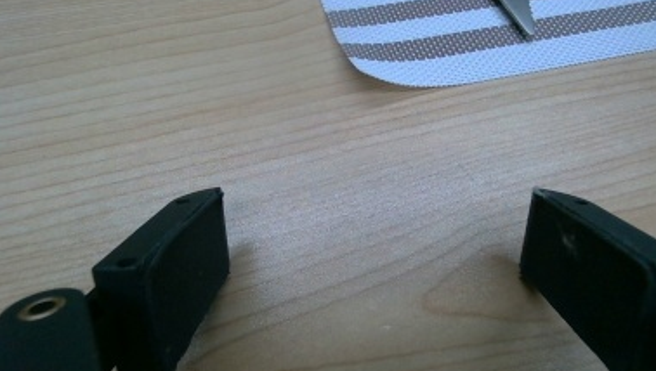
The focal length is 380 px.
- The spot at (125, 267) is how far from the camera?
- 0.061 metres
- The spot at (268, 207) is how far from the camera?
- 0.111 metres
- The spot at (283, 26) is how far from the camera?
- 0.148 metres
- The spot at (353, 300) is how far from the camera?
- 0.098 metres
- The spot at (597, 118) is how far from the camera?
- 0.125 metres
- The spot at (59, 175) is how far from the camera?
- 0.118 metres
